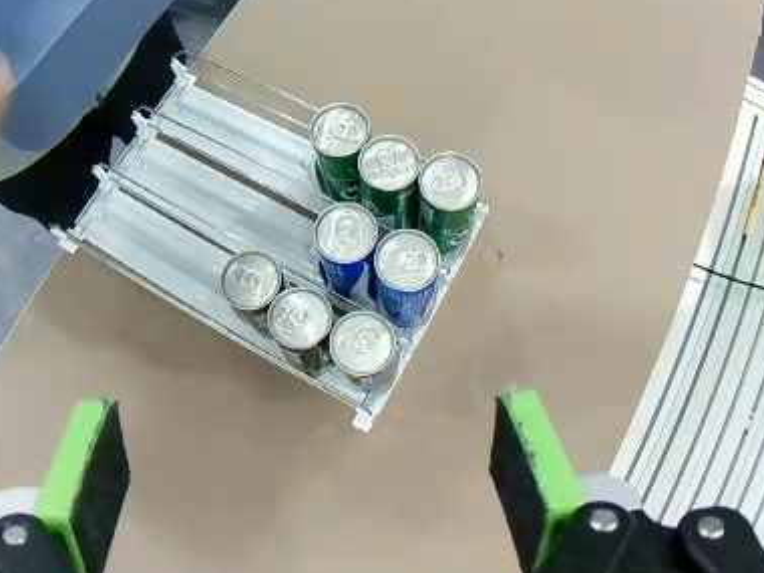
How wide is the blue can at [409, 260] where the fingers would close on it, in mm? 47 mm
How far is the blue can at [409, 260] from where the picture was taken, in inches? 22.0 in
